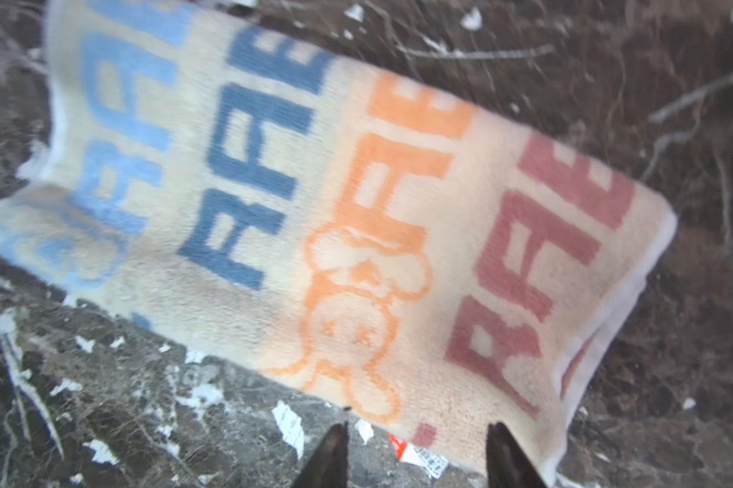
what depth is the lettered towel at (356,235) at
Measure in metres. It's roughly 0.140 metres from the lens.
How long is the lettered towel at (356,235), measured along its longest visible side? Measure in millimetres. Approximately 260 millimetres.
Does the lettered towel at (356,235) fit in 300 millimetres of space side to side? Yes.
